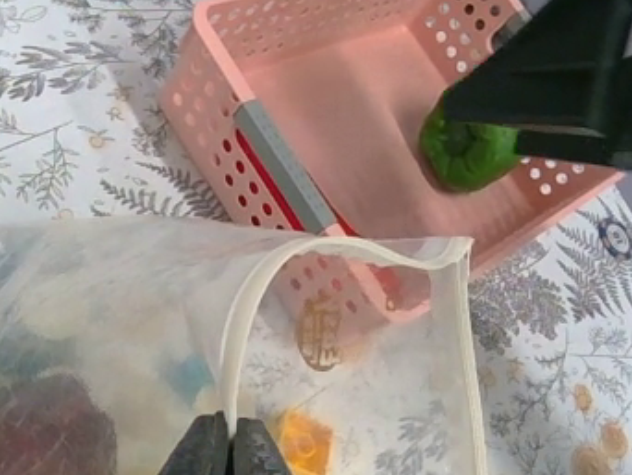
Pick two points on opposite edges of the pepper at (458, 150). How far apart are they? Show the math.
Real size ≈ 6.7 cm
Edges: (419, 135), (507, 169)
Apparent size = sqrt((507 - 419)^2 + (169 - 135)^2) = 94 px
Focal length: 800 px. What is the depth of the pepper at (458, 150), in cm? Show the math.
Depth = focal length * real size / apparent size = 800 * 6.7 / 94 = 57.0 cm
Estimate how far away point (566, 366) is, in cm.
59.3
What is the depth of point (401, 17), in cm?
63.4
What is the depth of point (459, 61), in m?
0.622
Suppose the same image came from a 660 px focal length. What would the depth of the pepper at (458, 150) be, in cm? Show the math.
Depth = focal length * real size / apparent size = 660 * 6.7 / 94 = 47.0 cm
